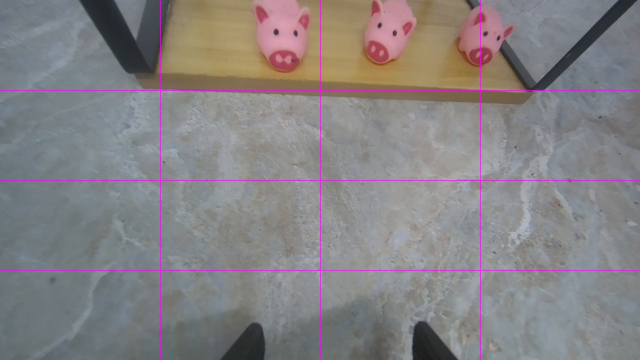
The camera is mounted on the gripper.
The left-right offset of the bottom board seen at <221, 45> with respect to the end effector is 74 mm left.
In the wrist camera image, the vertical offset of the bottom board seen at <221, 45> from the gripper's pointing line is 96 mm up.
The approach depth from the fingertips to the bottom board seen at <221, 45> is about 122 mm.
